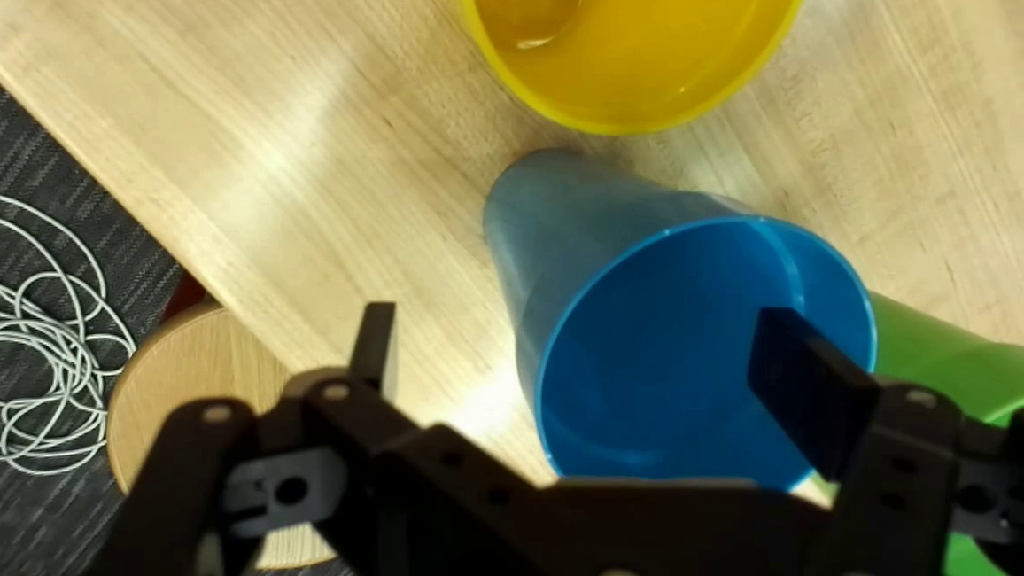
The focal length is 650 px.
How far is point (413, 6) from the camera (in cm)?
26.8
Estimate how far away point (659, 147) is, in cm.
30.1
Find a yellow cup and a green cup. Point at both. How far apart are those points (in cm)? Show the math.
Yellow cup: pixel (628, 27), depth ≈ 22.3 cm
Green cup: pixel (935, 355), depth ≈ 21.0 cm
Difference in the image plane ≈ 14.6 cm
Depth difference = 22.3 − 21.0 = 1.3 cm
Distance = √(difference in the image plane² + depth difference²) = √(14.6² + 1.3²) = 14.7 cm
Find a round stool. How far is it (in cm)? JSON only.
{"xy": [203, 360], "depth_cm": 64.4}
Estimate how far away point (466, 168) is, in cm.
29.3
